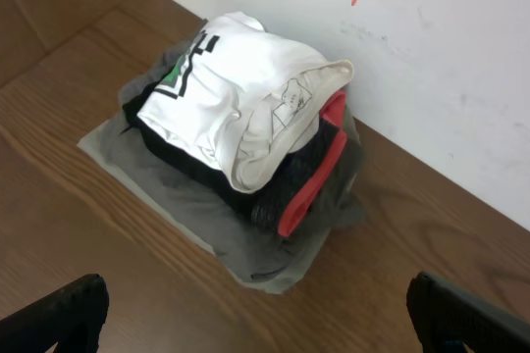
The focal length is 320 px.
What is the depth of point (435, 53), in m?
0.371
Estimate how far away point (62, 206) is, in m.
0.401
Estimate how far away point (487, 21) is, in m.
0.317
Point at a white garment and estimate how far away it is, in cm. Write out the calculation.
Position in the image: (232, 108)
Endpoints: (187, 52), (310, 138)
Size in the image = sqrt((310 - 187)**2 + (138 - 52)**2) = 150 px
Physical size ~ 18.0 cm
Depth = focal length * physical size / size in the image = 320 * 18.0 / 150 = 38.4 cm
